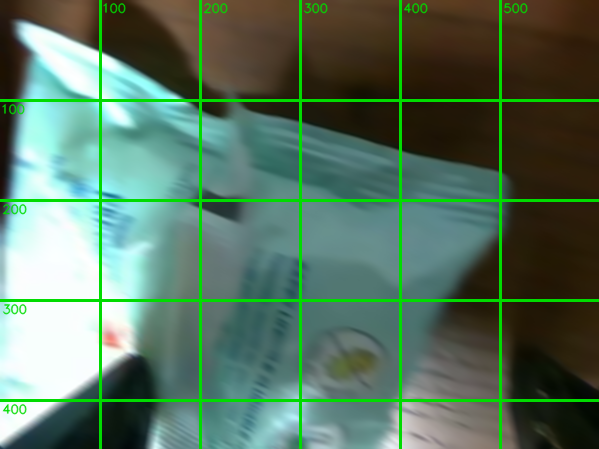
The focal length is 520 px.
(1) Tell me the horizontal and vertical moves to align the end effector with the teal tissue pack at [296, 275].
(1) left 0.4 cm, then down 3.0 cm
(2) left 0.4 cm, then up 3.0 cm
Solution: 2
